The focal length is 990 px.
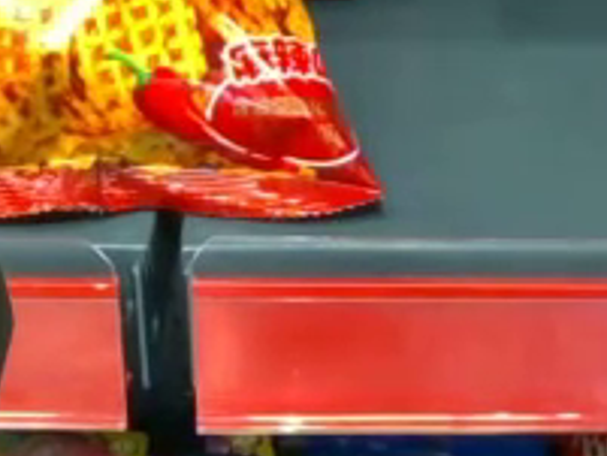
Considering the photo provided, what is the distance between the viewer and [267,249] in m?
0.248

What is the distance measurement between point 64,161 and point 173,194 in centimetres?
2.8

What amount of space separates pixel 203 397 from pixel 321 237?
2.07 inches

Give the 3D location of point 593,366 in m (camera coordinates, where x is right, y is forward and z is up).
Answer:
(0.077, 0.257, -0.037)

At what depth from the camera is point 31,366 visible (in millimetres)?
253

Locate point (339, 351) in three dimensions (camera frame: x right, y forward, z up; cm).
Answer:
(0.9, 25.4, -3.2)

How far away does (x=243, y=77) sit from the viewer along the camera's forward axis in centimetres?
23.7

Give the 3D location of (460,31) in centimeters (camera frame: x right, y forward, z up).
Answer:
(5.2, 33.5, 6.4)

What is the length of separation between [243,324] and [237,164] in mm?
40

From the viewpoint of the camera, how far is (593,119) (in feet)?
0.976

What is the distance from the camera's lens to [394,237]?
0.253m

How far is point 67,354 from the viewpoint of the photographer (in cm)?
25.1

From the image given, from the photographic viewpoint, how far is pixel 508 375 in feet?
0.846

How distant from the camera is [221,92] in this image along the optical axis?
0.774 ft

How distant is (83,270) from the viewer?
9.72 inches
